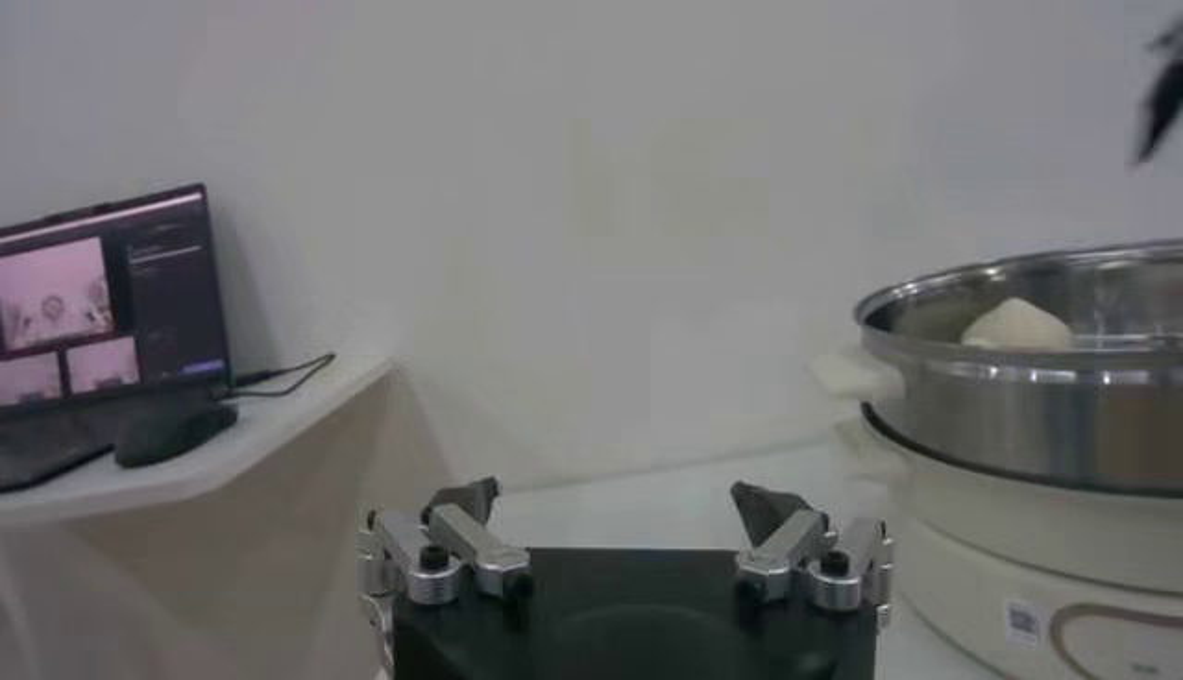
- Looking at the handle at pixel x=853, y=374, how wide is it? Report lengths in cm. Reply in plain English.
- The span of the handle at pixel x=853, y=374 from edge to edge is 5.5 centimeters.
